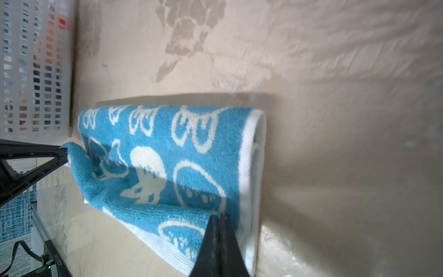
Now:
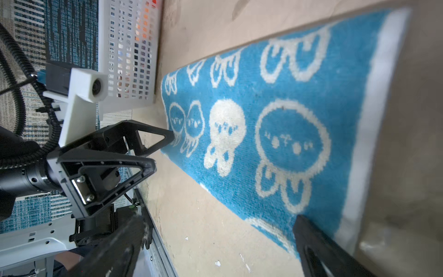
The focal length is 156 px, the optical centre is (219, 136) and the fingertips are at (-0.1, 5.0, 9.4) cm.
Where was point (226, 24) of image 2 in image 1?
[151, 83]
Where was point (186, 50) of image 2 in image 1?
[109, 90]
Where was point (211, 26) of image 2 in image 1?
[136, 78]
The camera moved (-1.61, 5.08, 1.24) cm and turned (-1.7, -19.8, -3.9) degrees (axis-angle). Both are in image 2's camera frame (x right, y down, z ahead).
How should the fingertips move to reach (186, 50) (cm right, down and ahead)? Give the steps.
Same point in image 1: (109, 90)
Lens distortion: small, but non-square pixels can throw off triangulation
Estimated depth ≈ 24.4 cm
Right of the camera ≈ -5.2 cm
Down from the camera ≈ -12.6 cm
Offset = (right, down, depth) − fingertips = (-5.2, -12.6, 24.4) − (-0.1, 5.0, 9.4) = (-5.1, -17.6, 15.0) cm
Is that point where the fingertips would close? no
